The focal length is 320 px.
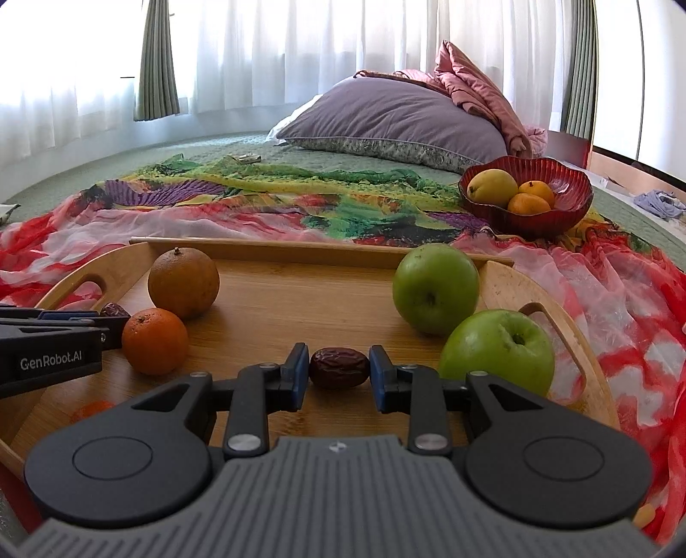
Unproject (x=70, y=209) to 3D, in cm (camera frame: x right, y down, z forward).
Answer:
(-47.1, -11.2, 40.6)

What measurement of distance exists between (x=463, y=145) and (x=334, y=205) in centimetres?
49.5

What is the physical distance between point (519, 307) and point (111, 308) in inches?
10.96

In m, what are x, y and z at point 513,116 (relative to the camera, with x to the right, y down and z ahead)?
(0.525, -0.467, 0.774)

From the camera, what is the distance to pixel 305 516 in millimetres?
38

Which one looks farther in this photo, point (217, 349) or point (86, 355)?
point (217, 349)

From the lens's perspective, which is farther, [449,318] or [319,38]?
[319,38]

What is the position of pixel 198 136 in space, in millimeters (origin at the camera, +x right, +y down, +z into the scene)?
(-767, -742, 1516)

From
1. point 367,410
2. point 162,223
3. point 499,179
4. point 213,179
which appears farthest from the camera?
point 213,179

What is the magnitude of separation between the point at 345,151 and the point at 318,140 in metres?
0.089

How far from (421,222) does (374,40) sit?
1305 mm

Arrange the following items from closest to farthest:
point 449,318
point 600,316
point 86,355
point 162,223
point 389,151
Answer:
point 86,355, point 449,318, point 600,316, point 162,223, point 389,151

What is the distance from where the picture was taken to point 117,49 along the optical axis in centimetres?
98.9

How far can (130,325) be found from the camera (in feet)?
0.487

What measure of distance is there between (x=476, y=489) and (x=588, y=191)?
481 millimetres

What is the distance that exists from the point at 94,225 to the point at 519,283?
50.3cm

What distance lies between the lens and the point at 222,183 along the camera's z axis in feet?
1.612

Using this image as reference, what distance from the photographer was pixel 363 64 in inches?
49.65

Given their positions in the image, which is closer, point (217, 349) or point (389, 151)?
point (217, 349)

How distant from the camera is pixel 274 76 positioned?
1332mm

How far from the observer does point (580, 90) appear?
1.062 m

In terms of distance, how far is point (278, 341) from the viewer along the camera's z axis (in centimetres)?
19.1

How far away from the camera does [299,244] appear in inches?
10.70
